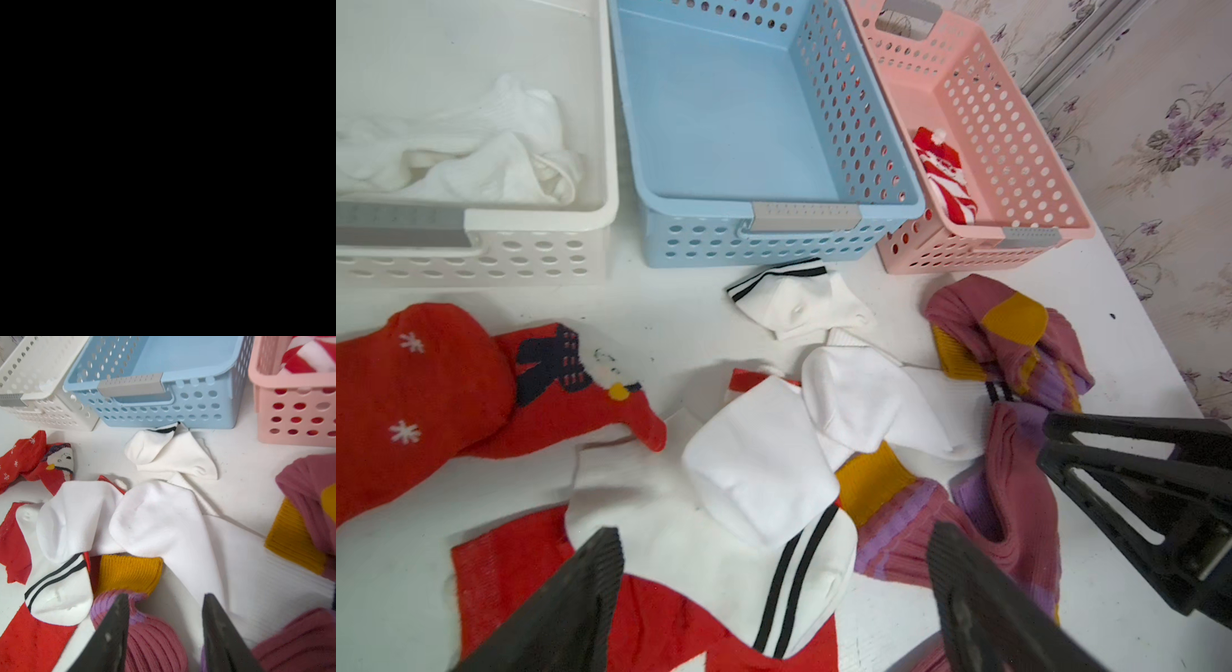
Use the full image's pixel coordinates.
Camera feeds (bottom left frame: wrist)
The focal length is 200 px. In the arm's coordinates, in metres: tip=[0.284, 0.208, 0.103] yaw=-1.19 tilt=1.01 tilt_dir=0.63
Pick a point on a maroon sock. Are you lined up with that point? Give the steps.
Maroon sock: pixel (152, 638)
Spot straight below the gripper: (203, 606)
Gap right in the picture ≈ -0.040 m
Gap up in the picture ≈ -0.022 m
Picture right, in the arm's axes = (cos(yaw), sin(yaw)) = (cos(-1.19), sin(-1.19)) = (0.372, -0.928)
Picture up, in the arm's axes = (-sin(yaw), cos(yaw)) = (0.928, 0.372)
Move = gap right × picture right + gap up × picture up = -0.040 × (0.372, -0.928) + (-0.022) × (0.928, 0.372) = (-0.035, 0.029) m
Target = tip + move = (0.284, 0.208) + (-0.035, 0.029) = (0.249, 0.237) m
Length of the move = √((-0.035)² + 0.029²) = 0.045 m
Lined up (within 0.02 m)? 0.045 ≥ 0.02, so no
